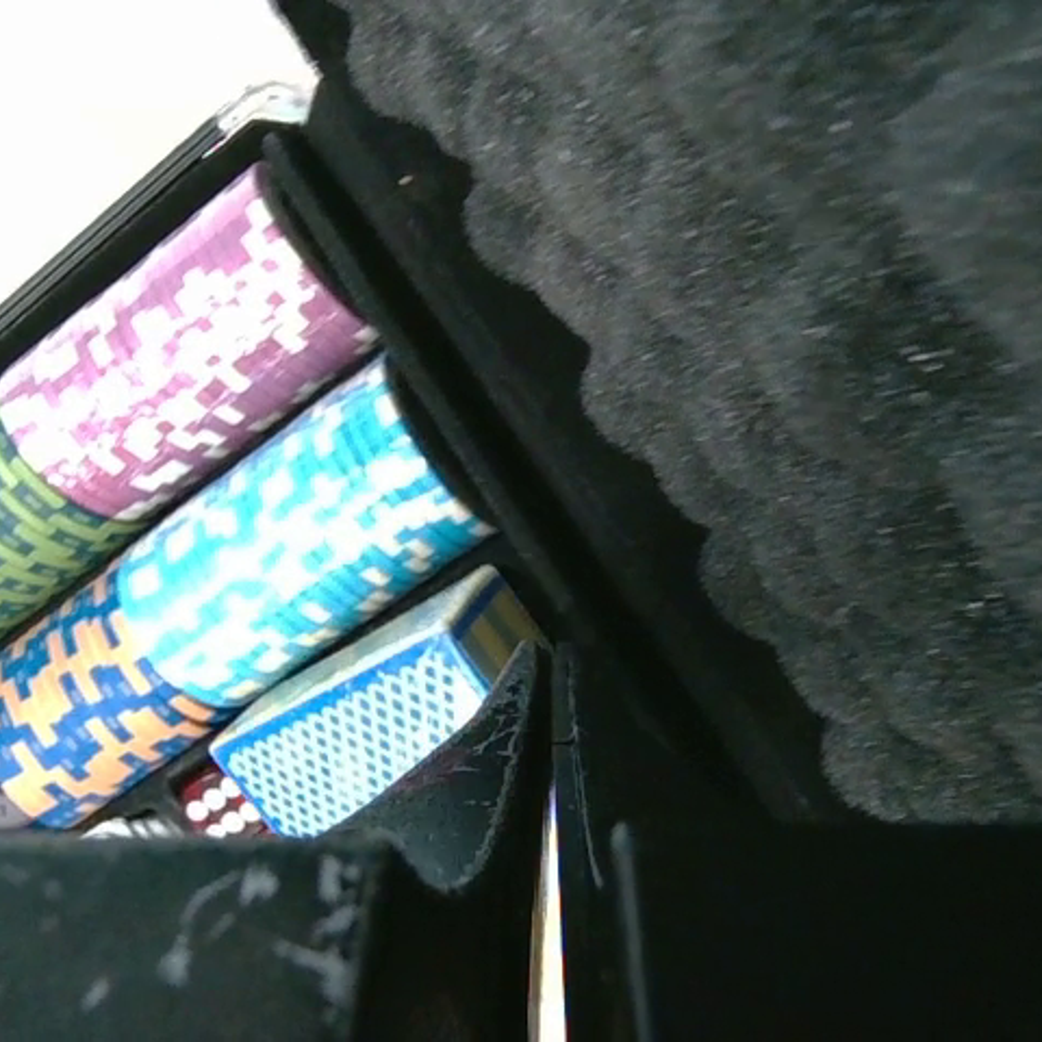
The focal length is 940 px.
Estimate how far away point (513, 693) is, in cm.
11.6
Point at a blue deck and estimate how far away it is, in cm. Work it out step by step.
Position in the image: (359, 728)
Edge pixels: (248, 800), (519, 603)
Apparent size = √((519 - 248)² + (800 - 603)²) = 335 px
Real size ≈ 6.2 cm
Distance from the camera = focal length × real size / apparent size = 940 × 6.2 / 335 = 17.4 cm
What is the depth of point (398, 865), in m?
0.036
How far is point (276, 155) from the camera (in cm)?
16.8
